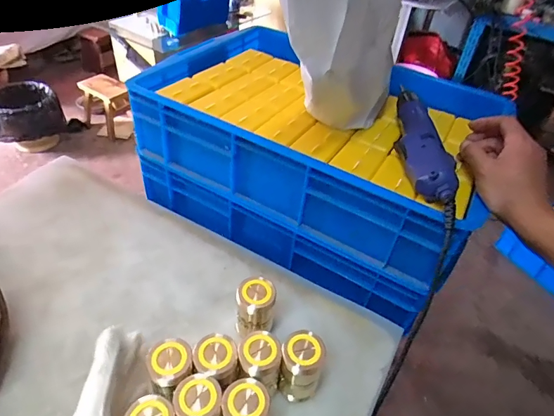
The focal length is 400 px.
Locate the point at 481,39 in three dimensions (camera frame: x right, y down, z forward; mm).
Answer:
(990, -814, 1914)

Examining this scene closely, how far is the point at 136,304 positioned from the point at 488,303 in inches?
55.58

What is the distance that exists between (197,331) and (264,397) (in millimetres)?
134

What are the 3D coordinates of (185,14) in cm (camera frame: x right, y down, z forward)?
(-44.5, -94.0, 192.2)

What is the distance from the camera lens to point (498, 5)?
1.813m

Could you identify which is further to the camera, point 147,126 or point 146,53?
point 146,53

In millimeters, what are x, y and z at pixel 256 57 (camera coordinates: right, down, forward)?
(-35, -259, 682)

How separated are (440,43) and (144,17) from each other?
5.379 feet

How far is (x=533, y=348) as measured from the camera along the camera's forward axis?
4.667 feet

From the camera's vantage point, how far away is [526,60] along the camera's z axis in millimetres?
2120

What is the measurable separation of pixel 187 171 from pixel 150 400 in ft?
1.114

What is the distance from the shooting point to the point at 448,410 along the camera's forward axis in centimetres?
118.5

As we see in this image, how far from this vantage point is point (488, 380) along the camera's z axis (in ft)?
4.207

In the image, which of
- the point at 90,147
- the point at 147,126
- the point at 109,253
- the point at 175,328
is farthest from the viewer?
the point at 90,147

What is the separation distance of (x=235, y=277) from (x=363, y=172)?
212 mm

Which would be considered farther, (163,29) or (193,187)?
(163,29)

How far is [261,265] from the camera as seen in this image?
0.540 meters

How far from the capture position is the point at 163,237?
0.555 meters

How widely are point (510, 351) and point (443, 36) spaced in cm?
181.4

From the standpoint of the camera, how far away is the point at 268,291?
1.392 feet

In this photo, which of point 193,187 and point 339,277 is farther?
point 193,187

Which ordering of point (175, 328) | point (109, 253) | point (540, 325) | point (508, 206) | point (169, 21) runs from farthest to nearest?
point (169, 21) → point (540, 325) → point (109, 253) → point (175, 328) → point (508, 206)

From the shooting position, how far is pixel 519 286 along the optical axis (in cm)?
145.1
